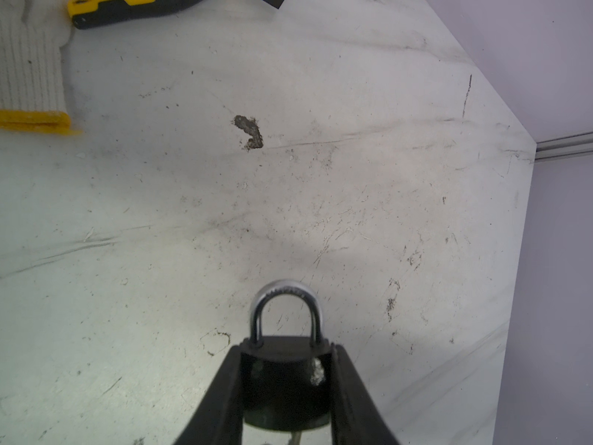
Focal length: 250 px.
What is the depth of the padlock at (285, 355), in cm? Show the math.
True size ≈ 3.0 cm
Edge pixels: (242, 357), (331, 354)
Apparent size = √((331 - 242)² + (357 - 354)²) = 89 px
Distance = focal length × true size / apparent size = 250 × 3.0 / 89 = 8.4 cm
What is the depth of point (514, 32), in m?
0.364
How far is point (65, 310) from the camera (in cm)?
16.1
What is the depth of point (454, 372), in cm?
38.4
